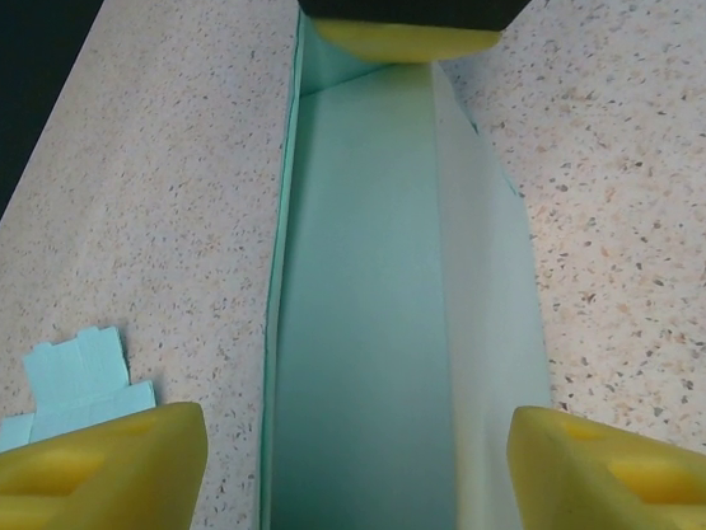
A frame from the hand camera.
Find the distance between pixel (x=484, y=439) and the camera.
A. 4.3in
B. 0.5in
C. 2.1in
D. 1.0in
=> A. 4.3in
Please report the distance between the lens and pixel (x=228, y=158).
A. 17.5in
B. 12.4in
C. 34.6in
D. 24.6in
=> B. 12.4in
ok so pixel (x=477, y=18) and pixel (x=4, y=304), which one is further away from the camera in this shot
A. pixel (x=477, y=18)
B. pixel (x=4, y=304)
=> B. pixel (x=4, y=304)
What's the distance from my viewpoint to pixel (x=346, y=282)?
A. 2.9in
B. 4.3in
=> B. 4.3in
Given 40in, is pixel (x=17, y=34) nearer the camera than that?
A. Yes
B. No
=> A. Yes
